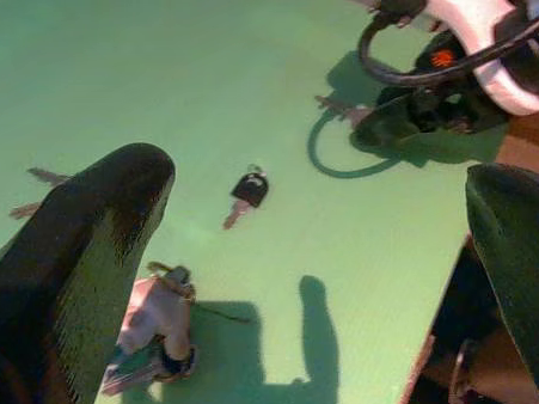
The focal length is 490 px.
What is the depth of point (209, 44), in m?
0.396
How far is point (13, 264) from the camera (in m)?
0.060
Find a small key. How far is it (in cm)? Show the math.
Pixel: (251, 188)
Opposite edges: (225, 228), (262, 173)
Apparent size = √((262 - 225)² + (228 - 173)²) = 66 px
Real size ≈ 4.2 cm
Depth = focal length × real size / apparent size = 490 × 4.2 / 66 = 31.2 cm
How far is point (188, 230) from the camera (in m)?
0.290
